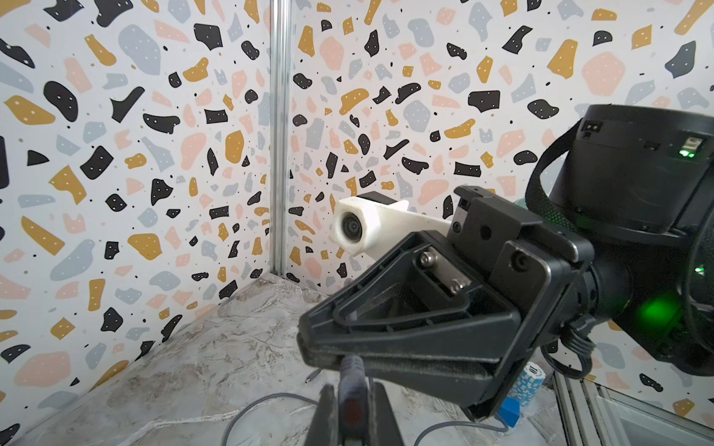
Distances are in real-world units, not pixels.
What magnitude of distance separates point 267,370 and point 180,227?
30.2 cm

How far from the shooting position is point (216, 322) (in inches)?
23.33

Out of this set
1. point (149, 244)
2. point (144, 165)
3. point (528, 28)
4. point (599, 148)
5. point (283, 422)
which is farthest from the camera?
point (528, 28)

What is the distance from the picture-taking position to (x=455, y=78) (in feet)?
1.926

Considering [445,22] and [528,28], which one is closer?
[528,28]

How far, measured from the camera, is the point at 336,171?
712 millimetres

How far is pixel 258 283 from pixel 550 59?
2.491ft

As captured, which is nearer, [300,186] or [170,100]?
[170,100]

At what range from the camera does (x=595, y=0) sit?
1.635 ft

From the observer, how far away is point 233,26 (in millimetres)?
556

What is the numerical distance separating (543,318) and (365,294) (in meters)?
0.072

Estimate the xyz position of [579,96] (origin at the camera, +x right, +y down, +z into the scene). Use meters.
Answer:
(0.392, -0.208, 0.530)

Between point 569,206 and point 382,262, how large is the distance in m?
0.109

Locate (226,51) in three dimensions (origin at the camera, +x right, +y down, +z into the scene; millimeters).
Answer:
(-249, -303, 552)

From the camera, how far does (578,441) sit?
0.473 m

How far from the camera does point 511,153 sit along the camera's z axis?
1.912 ft

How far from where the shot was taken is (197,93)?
0.516 metres
